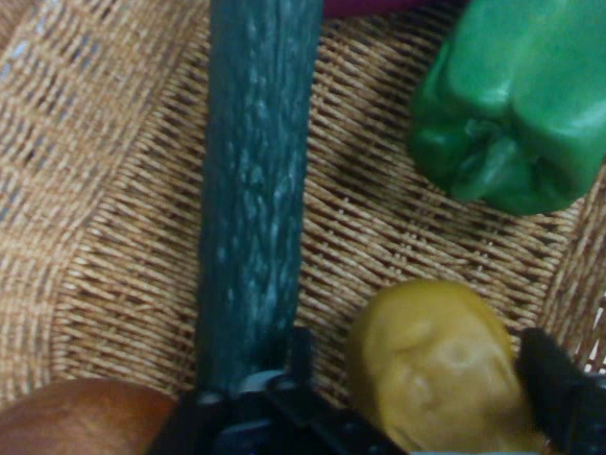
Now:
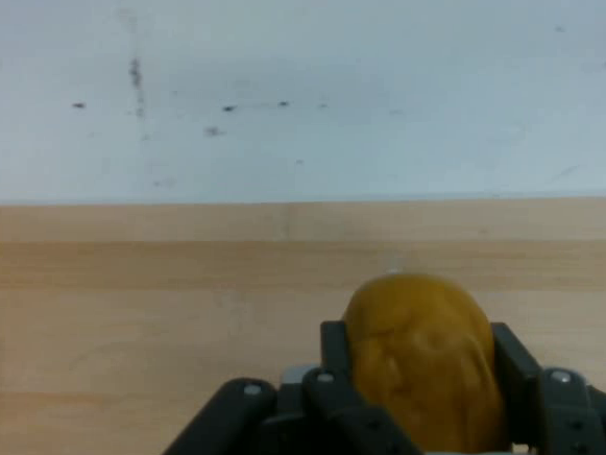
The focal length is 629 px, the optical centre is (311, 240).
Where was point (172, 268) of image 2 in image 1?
out of view
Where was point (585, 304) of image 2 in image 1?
out of view
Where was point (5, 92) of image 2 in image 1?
out of view
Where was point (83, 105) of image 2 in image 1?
out of view
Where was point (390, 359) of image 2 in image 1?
moved
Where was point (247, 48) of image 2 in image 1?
out of view
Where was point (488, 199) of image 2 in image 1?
out of view
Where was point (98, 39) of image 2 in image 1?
out of view
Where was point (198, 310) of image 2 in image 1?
out of view
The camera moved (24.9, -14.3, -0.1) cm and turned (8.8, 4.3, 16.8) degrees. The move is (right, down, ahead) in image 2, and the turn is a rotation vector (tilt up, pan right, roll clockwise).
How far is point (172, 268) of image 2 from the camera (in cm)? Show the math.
In image 1: out of view, so can't triangulate
Depth by eye ≈ 30.4 cm
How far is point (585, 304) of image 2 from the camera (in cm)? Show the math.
In image 1: out of view, so can't triangulate
Depth by eye ≈ 28.4 cm
